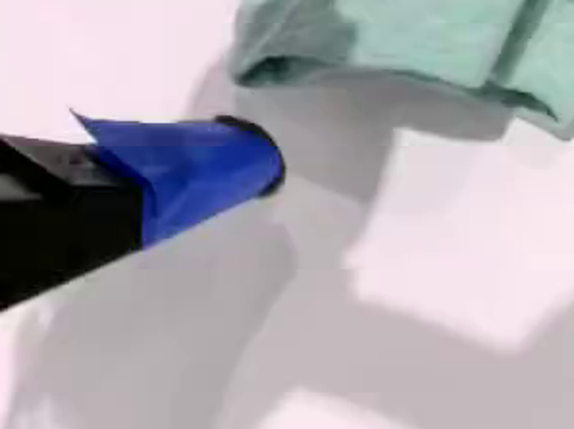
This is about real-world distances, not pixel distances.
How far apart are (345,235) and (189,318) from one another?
3.9cm

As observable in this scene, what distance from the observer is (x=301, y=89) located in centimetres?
13.4

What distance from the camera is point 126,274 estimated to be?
0.16m

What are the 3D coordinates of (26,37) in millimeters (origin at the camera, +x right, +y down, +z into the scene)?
(-55, -42, 182)

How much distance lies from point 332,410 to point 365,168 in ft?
0.14

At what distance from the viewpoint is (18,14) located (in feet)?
0.60

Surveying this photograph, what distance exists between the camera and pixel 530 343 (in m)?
0.11

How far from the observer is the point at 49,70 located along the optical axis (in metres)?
0.18

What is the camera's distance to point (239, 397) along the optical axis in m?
0.14

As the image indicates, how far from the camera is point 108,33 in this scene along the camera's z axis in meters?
0.17

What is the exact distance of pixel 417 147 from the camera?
0.12 metres

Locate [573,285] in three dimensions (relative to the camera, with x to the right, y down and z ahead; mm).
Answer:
(37, 10, 105)

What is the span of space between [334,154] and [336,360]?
36 mm

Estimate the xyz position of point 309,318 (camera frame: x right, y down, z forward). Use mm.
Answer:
(4, 18, 134)

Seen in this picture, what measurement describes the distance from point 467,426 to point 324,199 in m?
0.04

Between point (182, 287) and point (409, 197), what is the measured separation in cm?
5.2

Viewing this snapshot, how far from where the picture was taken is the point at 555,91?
104 millimetres
